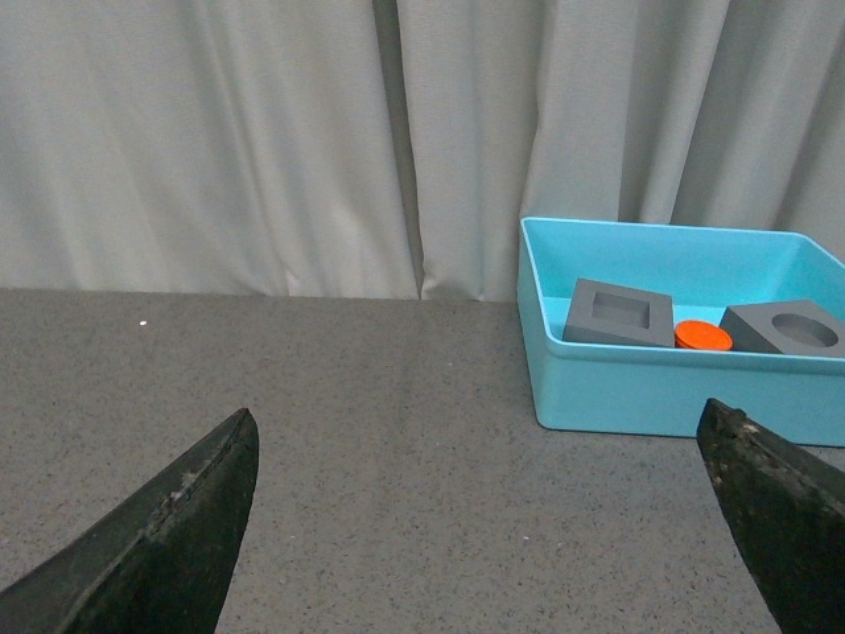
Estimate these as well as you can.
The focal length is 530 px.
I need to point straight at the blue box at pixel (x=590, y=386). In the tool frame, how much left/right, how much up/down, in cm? Go 12.8 centimeters right and 19.0 centimeters down.
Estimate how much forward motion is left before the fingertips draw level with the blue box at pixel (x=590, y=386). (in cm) It's 26.6 centimeters.
